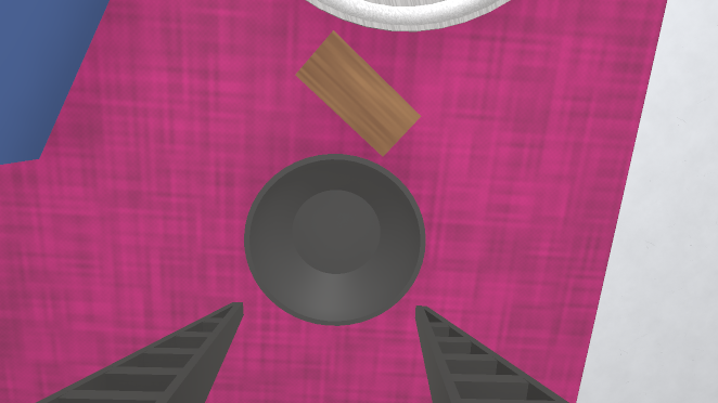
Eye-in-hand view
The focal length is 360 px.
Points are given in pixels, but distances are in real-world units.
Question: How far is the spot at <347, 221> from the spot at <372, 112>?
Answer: 6.7 cm

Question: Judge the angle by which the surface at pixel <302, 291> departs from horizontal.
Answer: 42°

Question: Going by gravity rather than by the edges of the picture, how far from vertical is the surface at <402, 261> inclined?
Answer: 46°

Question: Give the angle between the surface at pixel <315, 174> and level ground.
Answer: 42°

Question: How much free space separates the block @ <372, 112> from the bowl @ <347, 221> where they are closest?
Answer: 0.5 cm

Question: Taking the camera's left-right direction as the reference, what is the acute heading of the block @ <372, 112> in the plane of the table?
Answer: 43°

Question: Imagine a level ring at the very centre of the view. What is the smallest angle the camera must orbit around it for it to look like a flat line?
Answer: 76°

